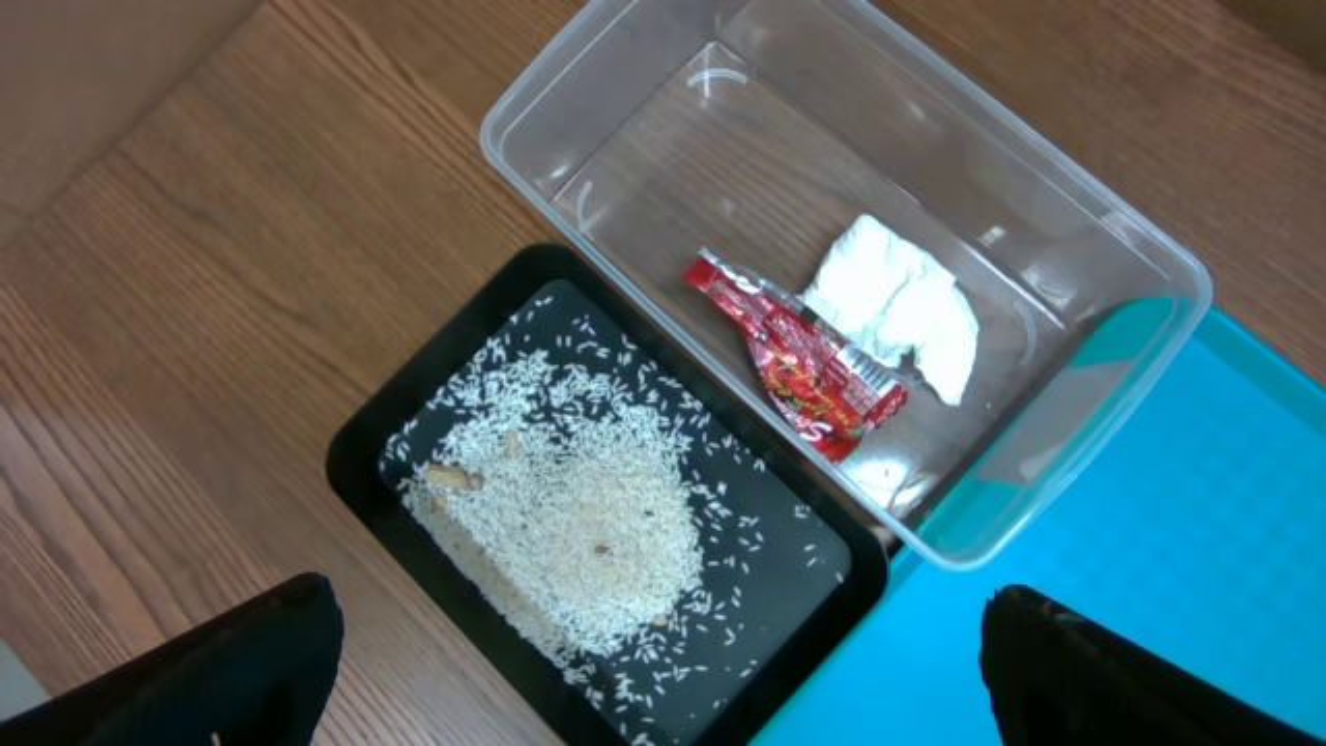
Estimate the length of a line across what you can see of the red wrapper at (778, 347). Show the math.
True span: about 13.2 cm
Opposite edges: (688, 272), (874, 427)
Span in the image = sqrt((874 - 688)^2 + (427 - 272)^2) = 242 px
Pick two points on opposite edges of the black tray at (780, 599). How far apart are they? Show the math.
True span: about 28.5 cm
Opposite edges: (429, 342), (782, 701)
Span in the image = sqrt((782 - 429)^2 + (701 - 342)^2) = 503 px
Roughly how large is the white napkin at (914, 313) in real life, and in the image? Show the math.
True span: about 9.7 cm
Opposite edges: (827, 257), (974, 352)
Span in the image = sqrt((974 - 827)^2 + (352 - 257)^2) = 175 px
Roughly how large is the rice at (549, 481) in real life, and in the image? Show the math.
True span: about 19.0 cm
Opposite edges: (450, 382), (674, 606)
Span in the image = sqrt((674 - 450)^2 + (606 - 382)^2) = 317 px
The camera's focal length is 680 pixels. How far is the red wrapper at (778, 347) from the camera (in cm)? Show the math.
Depth = focal length * true span / span in the image = 680 * 13.2 / 242 = 37.1 cm
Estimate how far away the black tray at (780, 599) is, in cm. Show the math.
Depth = focal length * true span / span in the image = 680 * 28.5 / 503 = 38.5 cm
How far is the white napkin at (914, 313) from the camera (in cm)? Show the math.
Depth = focal length * true span / span in the image = 680 * 9.7 / 175 = 37.7 cm
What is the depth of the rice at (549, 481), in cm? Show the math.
Depth = focal length * true span / span in the image = 680 * 19.0 / 317 = 40.8 cm
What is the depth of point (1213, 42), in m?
0.42
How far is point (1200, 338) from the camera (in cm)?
39.0
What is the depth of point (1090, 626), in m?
0.08
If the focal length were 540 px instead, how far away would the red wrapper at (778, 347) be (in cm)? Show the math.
Depth = focal length * true span / span in the image = 540 * 13.2 / 242 = 29.5 cm
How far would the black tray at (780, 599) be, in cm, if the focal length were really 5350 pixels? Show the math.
Depth = focal length * true span / span in the image = 5350 * 28.5 / 503 = 303.1 cm
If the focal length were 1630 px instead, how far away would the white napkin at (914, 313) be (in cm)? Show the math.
Depth = focal length * true span / span in the image = 1630 * 9.7 / 175 = 90.3 cm
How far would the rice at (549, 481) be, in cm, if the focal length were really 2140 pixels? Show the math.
Depth = focal length * true span / span in the image = 2140 * 19.0 / 317 = 128.3 cm
